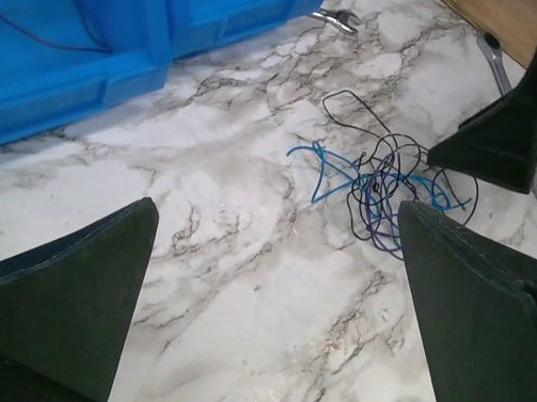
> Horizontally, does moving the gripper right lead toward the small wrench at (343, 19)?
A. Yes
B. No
A. Yes
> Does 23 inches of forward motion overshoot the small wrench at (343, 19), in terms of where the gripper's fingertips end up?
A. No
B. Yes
B. Yes
